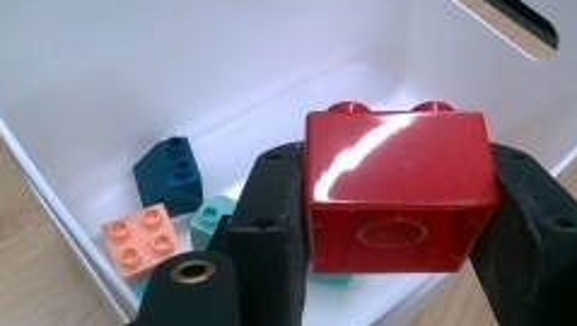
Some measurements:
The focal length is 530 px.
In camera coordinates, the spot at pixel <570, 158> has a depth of 16.6 cm.
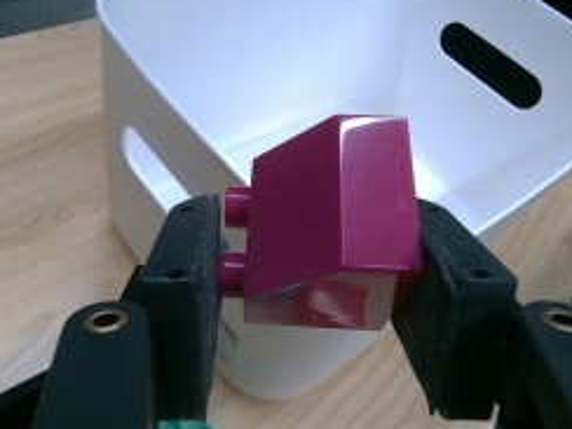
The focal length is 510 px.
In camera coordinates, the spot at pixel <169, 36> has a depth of 25.8 cm.
